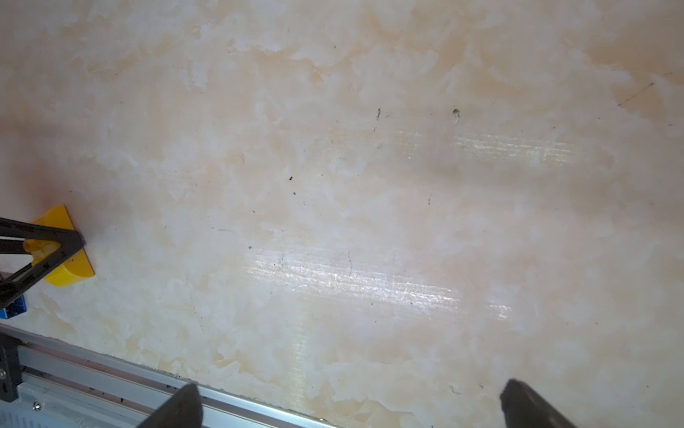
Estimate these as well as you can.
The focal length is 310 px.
Question: Camera-to-point (271,350) range (cm)? Round it. Format: JSON
Answer: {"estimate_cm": 25}

Question: Need depth of point (503,6) from the camera. I need it in cm. Round it. Format: JSON
Answer: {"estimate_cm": 17}

Question: Tell me the distance from the camera to point (621,217). I need it in cm. Round it. Format: JSON
Answer: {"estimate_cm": 17}

Question: How far is it from point (271,350) over to point (280,184) (cm)? Round it. Format: JSON
Answer: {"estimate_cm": 12}

Question: quick check: point (459,265) or point (265,220) closer to cam? Format: JSON
Answer: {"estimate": "point (459,265)"}

Question: Give me the depth of point (280,184). I need it in cm. Round it. Format: JSON
Answer: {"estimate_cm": 22}

